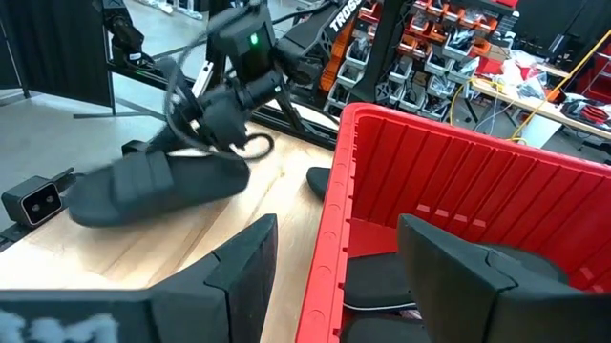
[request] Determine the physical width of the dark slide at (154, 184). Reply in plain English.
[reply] About 8.4 cm across.
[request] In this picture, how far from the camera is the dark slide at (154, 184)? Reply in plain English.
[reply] Its depth is about 39.9 cm.
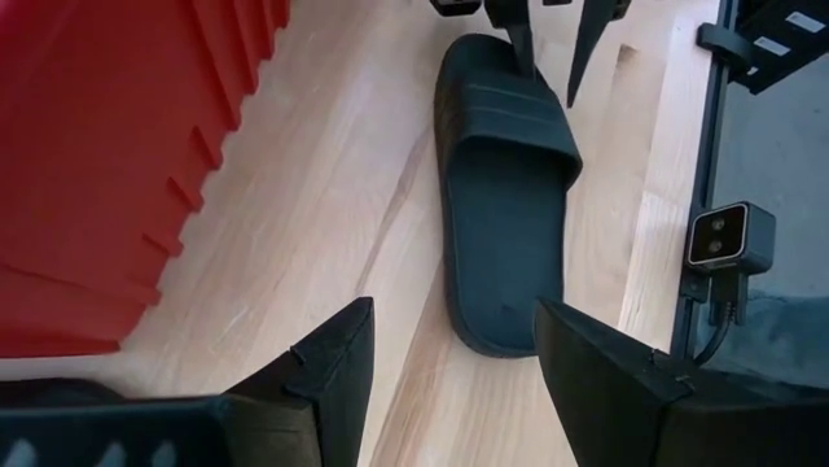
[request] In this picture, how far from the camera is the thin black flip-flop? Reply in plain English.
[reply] Its depth is about 30.3 cm.
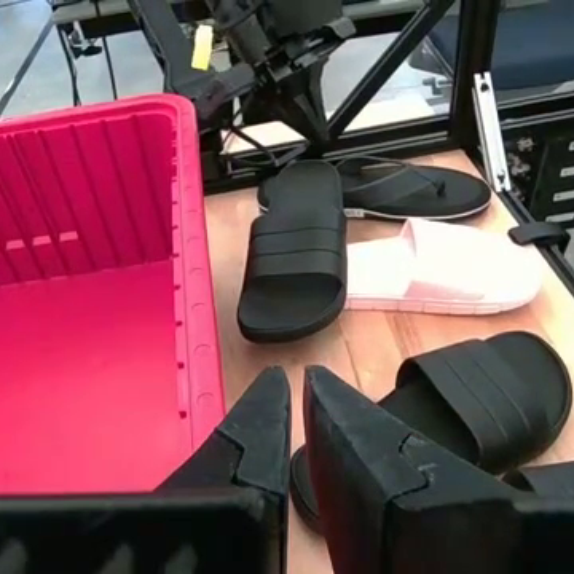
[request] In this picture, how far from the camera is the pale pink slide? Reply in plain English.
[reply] Its depth is about 50.0 cm.
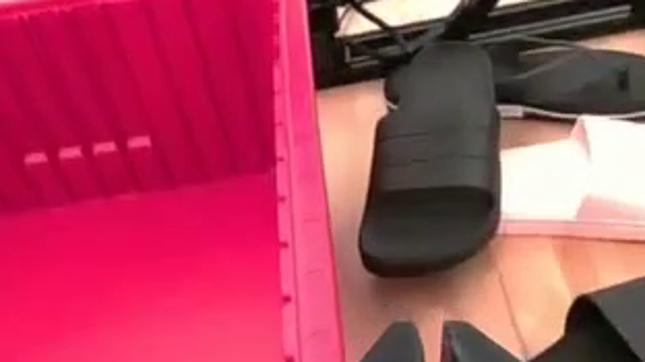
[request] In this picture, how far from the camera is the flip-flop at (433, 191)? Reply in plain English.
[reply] Its depth is about 50.2 cm.
